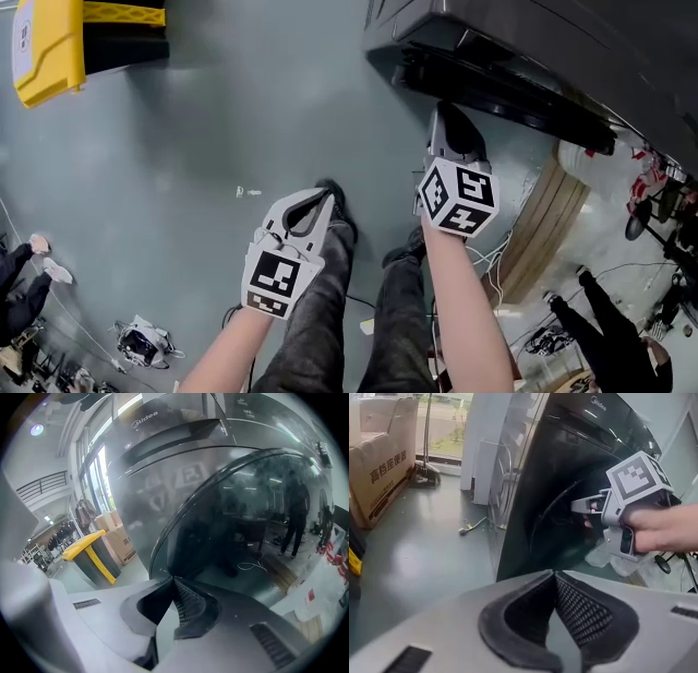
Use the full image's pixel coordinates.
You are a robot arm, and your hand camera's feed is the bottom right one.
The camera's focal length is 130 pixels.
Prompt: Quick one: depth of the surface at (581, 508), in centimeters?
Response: About 24.0 cm

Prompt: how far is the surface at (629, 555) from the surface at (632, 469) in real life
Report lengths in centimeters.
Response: About 13.5 cm

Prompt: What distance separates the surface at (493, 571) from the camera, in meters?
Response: About 0.737 m

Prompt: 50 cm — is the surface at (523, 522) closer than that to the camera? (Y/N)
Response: Y

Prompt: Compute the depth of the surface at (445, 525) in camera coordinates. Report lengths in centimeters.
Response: About 86.3 cm

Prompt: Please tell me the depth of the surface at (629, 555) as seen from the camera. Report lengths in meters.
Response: About 0.166 m

